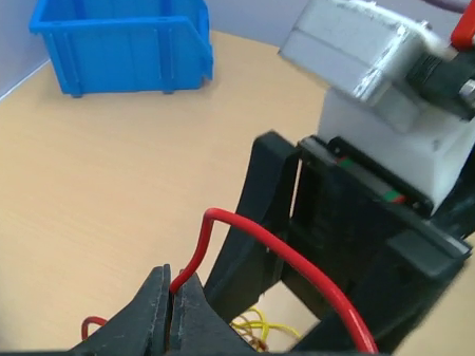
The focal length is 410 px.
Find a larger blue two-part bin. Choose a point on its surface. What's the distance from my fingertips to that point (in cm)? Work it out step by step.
Where the fingertips would meet: pixel (175, 276), depth: about 14.9 cm
Larger blue two-part bin: pixel (119, 30), depth: about 52.8 cm
Forward = object depth - fingertip depth = 52.8 - 14.9 = 37.9 cm
Right of the fingertips: about -8.7 cm
Down from the fingertips: about -27.4 cm
Total distance = sqrt(forward^2 + right^2 + down^2) = sqrt(37.9^2 + (-8.7)^2 + (-27.4)^2) = 47.6 cm
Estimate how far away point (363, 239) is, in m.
0.161
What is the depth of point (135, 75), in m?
0.590
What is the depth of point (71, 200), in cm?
49.5
